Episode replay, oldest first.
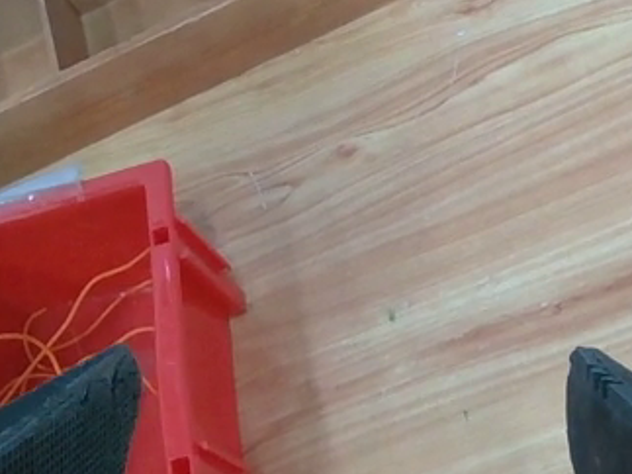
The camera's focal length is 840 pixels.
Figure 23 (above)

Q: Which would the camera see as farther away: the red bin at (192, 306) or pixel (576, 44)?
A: Looks like pixel (576, 44).
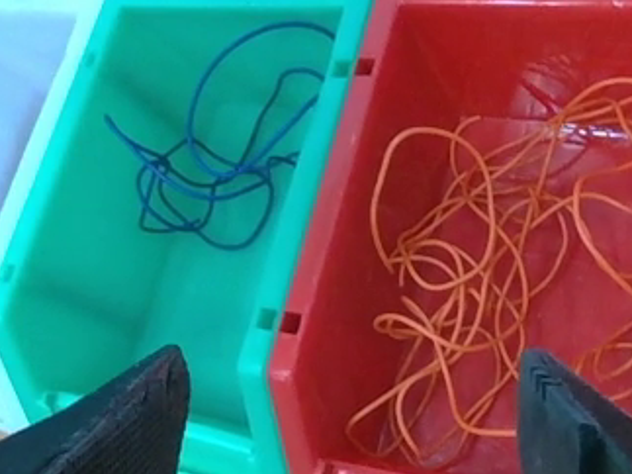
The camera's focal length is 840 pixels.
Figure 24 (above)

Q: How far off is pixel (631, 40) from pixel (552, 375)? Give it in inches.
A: approx 6.8 in
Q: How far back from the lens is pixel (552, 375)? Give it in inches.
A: Somewhere near 4.9 in.
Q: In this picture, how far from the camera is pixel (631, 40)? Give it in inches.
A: 10.3 in or so.
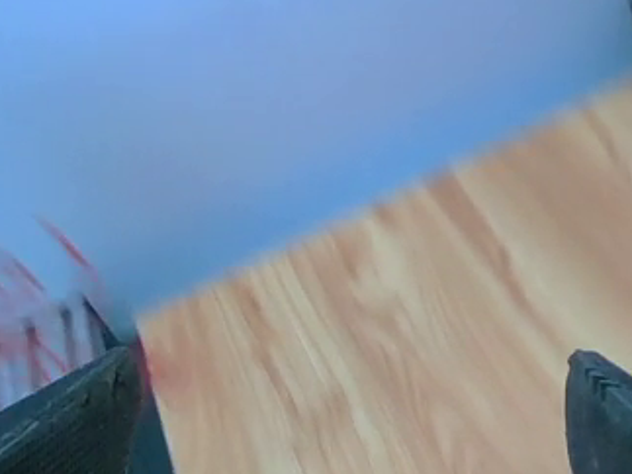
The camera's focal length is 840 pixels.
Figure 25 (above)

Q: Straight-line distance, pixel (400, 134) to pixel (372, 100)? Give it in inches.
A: Straight line: 1.7 in.
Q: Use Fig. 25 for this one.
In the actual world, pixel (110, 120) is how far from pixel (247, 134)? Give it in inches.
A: Looks like 3.9 in.
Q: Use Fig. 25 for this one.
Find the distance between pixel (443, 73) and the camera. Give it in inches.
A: I'd estimate 26.2 in.
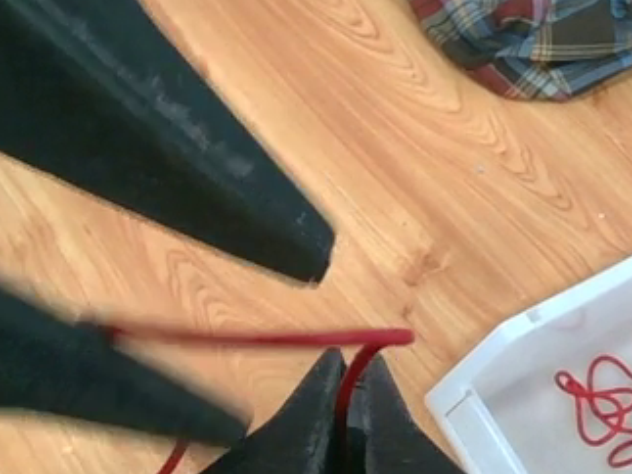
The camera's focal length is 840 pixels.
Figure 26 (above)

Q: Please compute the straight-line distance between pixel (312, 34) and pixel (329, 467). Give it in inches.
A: Looks like 21.1 in.
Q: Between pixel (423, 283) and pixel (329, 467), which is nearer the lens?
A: It looks like pixel (329, 467) is nearer.
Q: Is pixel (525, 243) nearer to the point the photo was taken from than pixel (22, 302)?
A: No.
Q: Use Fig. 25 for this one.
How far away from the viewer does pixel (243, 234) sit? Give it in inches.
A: Pixel (243, 234) sits about 27.4 in away.
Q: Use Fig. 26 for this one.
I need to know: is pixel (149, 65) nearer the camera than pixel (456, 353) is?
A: Yes.
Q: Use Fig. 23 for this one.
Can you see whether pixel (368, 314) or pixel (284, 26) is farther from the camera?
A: Probably pixel (284, 26).
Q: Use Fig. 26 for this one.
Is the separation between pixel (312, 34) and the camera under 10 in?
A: No.
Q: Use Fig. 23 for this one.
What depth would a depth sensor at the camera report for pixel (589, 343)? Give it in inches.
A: About 13.1 in from the camera.
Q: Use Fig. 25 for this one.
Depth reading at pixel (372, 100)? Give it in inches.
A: Pixel (372, 100) sits about 26.0 in away.
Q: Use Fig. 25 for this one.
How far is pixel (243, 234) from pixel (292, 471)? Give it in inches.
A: My estimate is 9.5 in.
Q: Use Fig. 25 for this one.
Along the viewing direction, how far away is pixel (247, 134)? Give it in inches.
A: Somewhere near 25.4 in.
